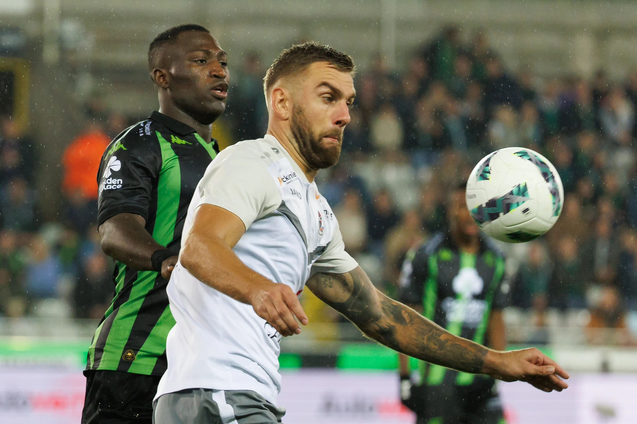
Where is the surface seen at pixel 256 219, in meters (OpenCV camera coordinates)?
(-0.19, 0.02, 4.94)

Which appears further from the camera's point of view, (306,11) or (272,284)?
(306,11)

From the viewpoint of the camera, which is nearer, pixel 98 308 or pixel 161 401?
pixel 161 401

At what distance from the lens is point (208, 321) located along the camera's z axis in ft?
15.6

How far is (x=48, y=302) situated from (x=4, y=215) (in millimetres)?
2446

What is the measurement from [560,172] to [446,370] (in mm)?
10462

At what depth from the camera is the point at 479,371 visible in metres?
5.95

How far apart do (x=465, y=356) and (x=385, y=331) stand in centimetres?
33

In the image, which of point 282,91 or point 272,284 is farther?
point 282,91

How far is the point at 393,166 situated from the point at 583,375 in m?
7.57

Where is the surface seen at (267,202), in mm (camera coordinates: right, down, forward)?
(-156, -29, 4836)

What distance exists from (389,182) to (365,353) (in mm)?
7414

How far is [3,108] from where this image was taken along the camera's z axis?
890 inches

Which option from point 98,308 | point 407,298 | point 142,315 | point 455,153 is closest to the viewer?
point 142,315

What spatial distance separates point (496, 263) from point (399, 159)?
987 centimetres

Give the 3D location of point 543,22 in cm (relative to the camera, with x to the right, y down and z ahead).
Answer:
(373, -315, 2611)

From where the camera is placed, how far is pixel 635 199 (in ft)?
69.2

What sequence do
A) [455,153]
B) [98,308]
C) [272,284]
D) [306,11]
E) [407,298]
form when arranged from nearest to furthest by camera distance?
[272,284], [407,298], [98,308], [455,153], [306,11]

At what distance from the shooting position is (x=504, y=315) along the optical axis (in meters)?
11.4

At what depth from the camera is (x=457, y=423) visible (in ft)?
34.8

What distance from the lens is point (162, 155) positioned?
6.34 metres

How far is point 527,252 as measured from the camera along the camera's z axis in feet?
63.0

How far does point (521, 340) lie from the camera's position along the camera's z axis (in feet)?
48.3
